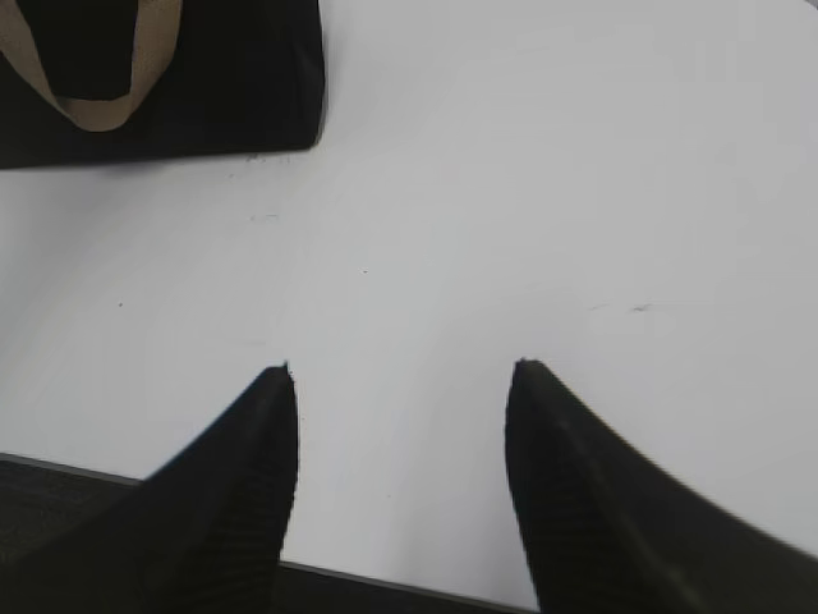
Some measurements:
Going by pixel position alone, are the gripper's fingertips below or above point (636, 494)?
above
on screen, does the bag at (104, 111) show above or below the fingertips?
above
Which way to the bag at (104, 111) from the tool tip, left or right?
left
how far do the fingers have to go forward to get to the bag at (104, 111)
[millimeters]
332 mm
